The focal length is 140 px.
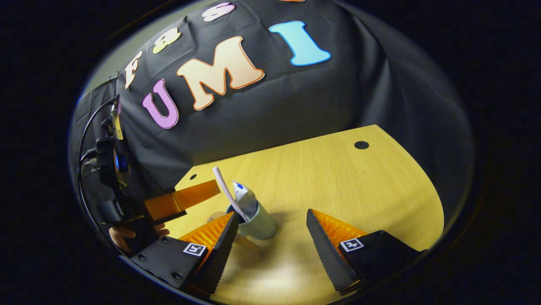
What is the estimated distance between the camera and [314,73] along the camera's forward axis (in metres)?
0.422

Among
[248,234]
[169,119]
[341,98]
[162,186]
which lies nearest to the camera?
[248,234]

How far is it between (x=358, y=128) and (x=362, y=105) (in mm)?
127

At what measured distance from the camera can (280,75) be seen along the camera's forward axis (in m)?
0.452

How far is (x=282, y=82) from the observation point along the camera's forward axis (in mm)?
466

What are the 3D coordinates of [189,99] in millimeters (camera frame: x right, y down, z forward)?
(-401, -314, 529)

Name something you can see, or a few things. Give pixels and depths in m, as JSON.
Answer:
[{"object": "cup", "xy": [261, 224], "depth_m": 0.208}]

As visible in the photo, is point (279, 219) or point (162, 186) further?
point (162, 186)

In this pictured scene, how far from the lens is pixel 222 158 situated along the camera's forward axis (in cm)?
70.5

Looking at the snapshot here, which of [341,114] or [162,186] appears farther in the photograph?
[162,186]

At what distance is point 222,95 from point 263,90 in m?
0.186

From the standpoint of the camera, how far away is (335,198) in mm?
262

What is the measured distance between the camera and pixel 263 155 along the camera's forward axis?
0.566 metres

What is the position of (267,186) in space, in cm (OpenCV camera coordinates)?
(-1.0, 10.0, 38.5)

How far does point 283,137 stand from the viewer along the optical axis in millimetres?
589

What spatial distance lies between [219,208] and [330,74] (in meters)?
0.679

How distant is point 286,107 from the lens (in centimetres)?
51.9

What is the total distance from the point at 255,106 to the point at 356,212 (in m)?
0.541
